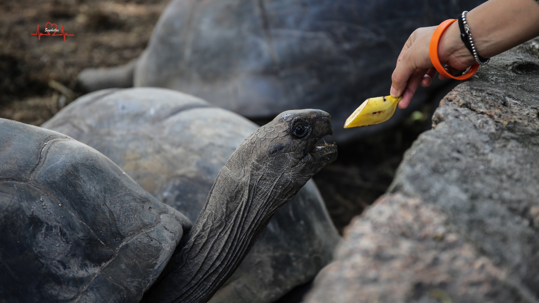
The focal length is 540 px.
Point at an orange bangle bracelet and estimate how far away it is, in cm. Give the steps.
Position in the image: (437, 59)
Endpoints: (434, 29), (459, 79)
Span in the image = sqrt((459 - 434)^2 + (79 - 29)^2) = 56 px
Real span: about 6.7 cm
Distance from the camera = focal length * real span / span in the image = 540 * 6.7 / 56 = 64.6 cm
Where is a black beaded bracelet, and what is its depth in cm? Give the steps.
Position in the image: (470, 40)
Endpoints: (460, 15), (481, 65)
Span in the image = sqrt((481 - 460)^2 + (65 - 15)^2) = 54 px
Real span: about 6.3 cm
Distance from the camera = focal length * real span / span in the image = 540 * 6.3 / 54 = 63.0 cm
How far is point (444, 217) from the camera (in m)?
0.470
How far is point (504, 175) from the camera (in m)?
0.507
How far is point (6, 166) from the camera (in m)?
0.627
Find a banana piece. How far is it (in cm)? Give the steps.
Position in the image: (373, 111)
Endpoints: (344, 124), (402, 98)
Span in the image = sqrt((402 - 344)^2 + (124 - 98)^2) = 64 px
Real span: about 8.4 cm
Distance from the camera = focal length * real span / span in the image = 540 * 8.4 / 64 = 70.9 cm
